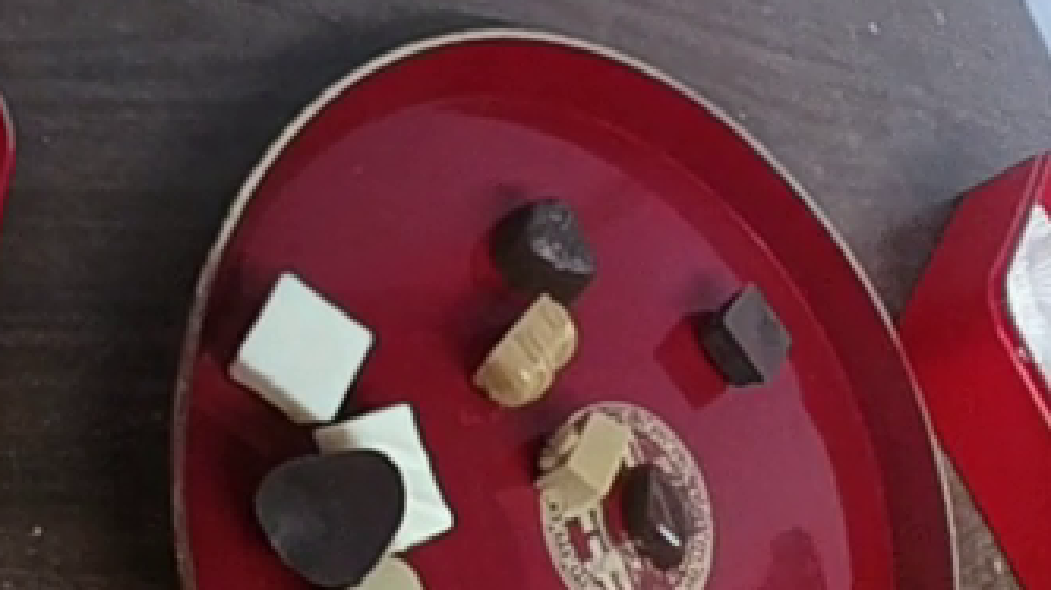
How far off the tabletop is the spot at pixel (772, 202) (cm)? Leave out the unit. 1.7
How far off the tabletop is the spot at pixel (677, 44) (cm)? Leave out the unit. 0.0
